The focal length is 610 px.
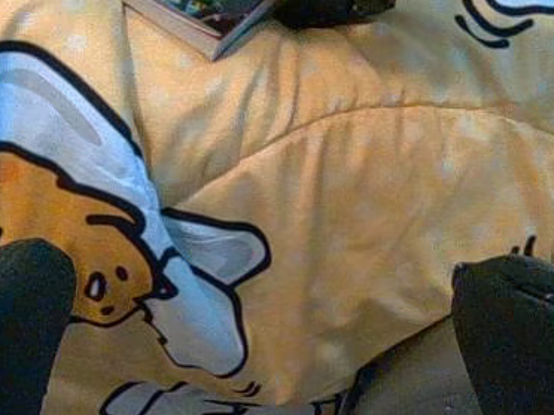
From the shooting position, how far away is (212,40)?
331 mm

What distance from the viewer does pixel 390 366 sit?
19.03 inches

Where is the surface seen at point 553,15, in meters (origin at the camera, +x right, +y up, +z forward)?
(0.162, 0.113, 0.387)

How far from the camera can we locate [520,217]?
0.395 metres

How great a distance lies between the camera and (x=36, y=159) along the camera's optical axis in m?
0.306

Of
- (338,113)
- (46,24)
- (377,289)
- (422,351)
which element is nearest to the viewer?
(46,24)

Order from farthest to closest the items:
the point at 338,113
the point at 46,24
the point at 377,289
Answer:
the point at 377,289
the point at 338,113
the point at 46,24

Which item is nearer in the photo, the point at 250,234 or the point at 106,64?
the point at 106,64

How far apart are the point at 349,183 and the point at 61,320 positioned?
27.6 centimetres

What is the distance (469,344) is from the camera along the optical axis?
0.101m

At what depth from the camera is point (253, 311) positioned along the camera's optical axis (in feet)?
1.296

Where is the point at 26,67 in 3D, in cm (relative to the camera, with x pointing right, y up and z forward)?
(-12.7, 7.1, 30.1)

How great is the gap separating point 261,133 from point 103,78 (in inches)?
3.48

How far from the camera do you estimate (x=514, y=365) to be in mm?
88

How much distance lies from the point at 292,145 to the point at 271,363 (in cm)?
16.4

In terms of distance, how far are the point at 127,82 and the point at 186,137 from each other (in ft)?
0.137

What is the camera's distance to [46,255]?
89mm

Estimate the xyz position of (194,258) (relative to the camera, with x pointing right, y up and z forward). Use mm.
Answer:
(-50, -31, 365)

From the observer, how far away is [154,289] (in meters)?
0.344

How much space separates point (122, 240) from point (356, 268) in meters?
0.147

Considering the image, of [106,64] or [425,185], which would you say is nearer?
[106,64]

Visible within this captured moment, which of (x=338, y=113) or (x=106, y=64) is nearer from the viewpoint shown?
(x=106, y=64)

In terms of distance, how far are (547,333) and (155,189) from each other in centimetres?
27.8
